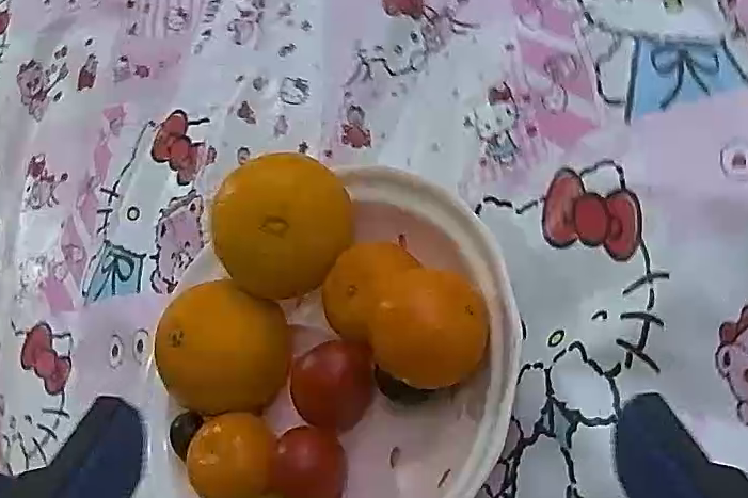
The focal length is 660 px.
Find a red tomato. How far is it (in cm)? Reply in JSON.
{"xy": [306, 471], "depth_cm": 24.3}
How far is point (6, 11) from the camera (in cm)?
50.4
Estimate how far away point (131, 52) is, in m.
0.48
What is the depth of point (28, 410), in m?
0.34
